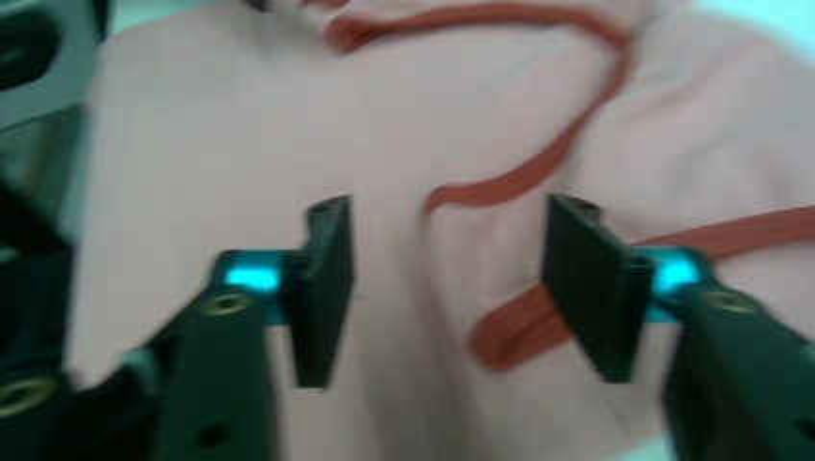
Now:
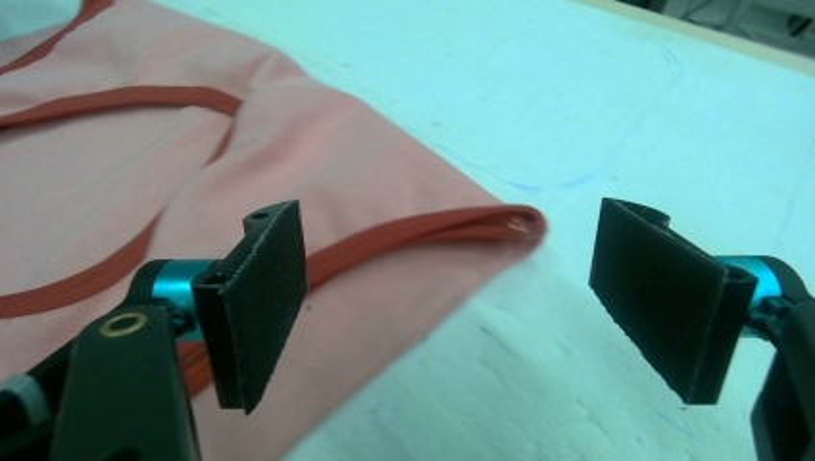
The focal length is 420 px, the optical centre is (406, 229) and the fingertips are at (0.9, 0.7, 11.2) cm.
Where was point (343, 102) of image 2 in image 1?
[755, 47]
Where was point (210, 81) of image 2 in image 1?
[591, 1]
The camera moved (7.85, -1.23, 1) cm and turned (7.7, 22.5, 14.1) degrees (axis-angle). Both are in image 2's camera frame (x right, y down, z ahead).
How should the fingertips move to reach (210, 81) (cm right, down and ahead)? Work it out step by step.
In image 1: (591, 1)
Lens distortion: small
Corrected for the turn = (591, 1) rotated by (-7.7, -22.5, -14.1) degrees = (365, 67)
Parallax in x = 365 − 210 = 155 px
Pixels from centre = 365 − 406 = -41 px
Depth = (focal length × move right − pixels from centre × move ahead) ÷ parallax = (420 × 7.85 − (-41) × 1) ÷ 155 = (3297 − (-41)) ÷ 155 = 3338 ÷ 155 = 21.5 cm
Right of the camera ≈ -10.2 cm
Down from the camera ≈ -7.7 cm
Offset = (right, down, depth) − fingertips = (-10.2, -7.7, 21.5) − (0.9, 0.7, 11.2) = (-11.1, -8.4, 10.3) cm
Between the fingers? no
